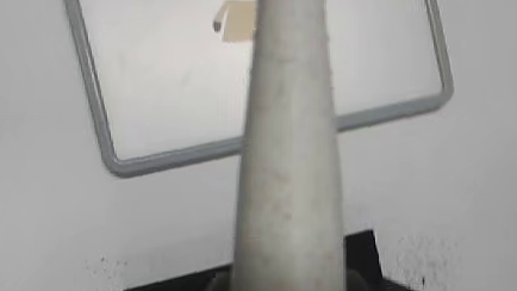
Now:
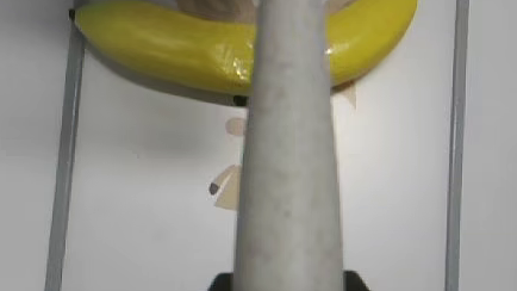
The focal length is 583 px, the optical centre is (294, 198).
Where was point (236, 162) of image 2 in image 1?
out of view
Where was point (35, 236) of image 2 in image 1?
[74, 107]
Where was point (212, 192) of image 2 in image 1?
[216, 30]
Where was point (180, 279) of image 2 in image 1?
[212, 112]
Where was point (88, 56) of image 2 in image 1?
out of view
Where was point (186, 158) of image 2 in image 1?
[185, 3]
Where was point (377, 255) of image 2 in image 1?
[373, 50]
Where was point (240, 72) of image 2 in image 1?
out of view
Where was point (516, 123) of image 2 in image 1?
out of view
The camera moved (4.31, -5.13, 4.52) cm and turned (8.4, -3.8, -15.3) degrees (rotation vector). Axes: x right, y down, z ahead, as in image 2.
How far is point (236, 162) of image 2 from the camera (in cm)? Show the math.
Same point in image 1: out of view, so can't triangulate
Estimated depth ≈ 32.0 cm
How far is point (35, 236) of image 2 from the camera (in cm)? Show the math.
Same point in image 1: (74, 107)
Lens distortion: small
With the camera's turn undone = (74, 107) rotated by (-8.4, 3.8, 15.3) degrees = (140, 146)
Shift in x = 140 - 35 = 105 px
Pixels from centre = 140 - 294 = -154 px
Depth = (focal length · move right - pixels from centre · move ahead) / shift = (583 · 4.31 - (-154) · 4.52) / 105 = (2512.73 - (-696.08)) / 105 = 3208.81 / 105 = 30.6 cm
